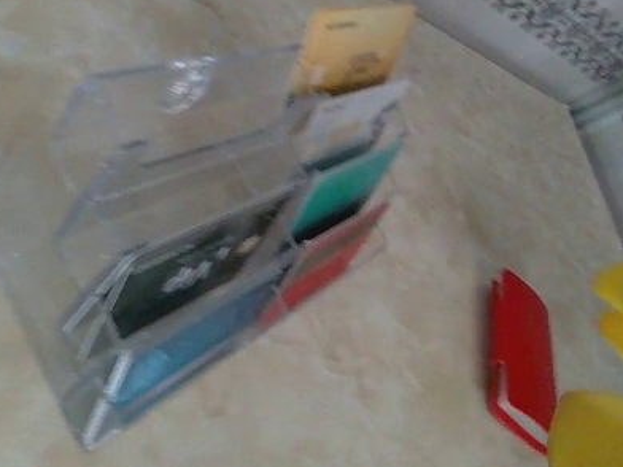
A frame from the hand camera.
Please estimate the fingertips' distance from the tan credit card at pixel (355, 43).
212 mm
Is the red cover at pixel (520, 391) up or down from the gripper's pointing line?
down
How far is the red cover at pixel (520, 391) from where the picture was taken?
403 mm
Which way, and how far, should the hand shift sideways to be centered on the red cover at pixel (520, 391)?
184 mm right
